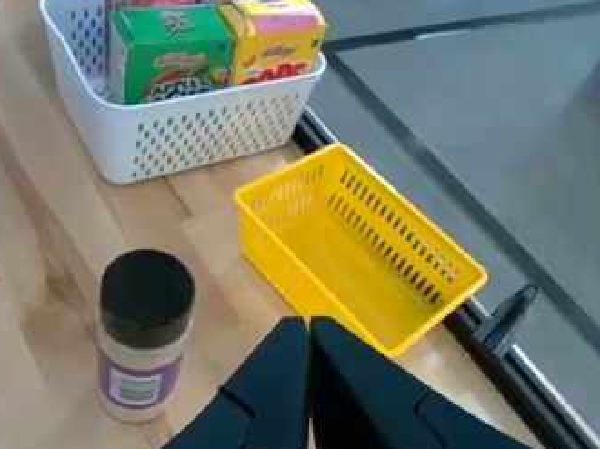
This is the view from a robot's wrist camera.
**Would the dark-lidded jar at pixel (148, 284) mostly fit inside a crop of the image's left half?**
yes

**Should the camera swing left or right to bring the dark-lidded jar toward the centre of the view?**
left

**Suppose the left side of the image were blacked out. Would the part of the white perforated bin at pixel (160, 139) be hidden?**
yes

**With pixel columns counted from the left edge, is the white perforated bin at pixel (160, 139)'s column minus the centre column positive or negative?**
negative

